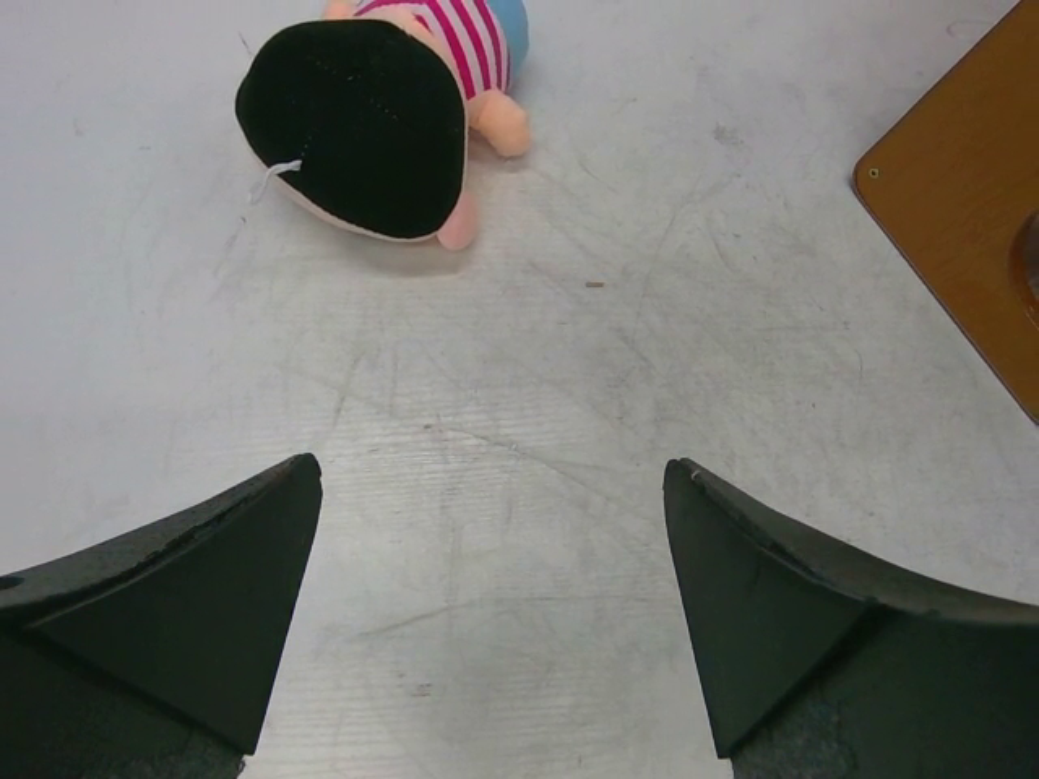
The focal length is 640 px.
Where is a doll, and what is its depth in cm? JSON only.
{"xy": [359, 104], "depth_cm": 27.5}
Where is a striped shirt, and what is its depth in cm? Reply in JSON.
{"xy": [463, 25], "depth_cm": 31.2}
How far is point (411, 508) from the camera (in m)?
0.329
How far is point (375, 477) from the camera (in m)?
0.331
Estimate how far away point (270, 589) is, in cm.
12.1
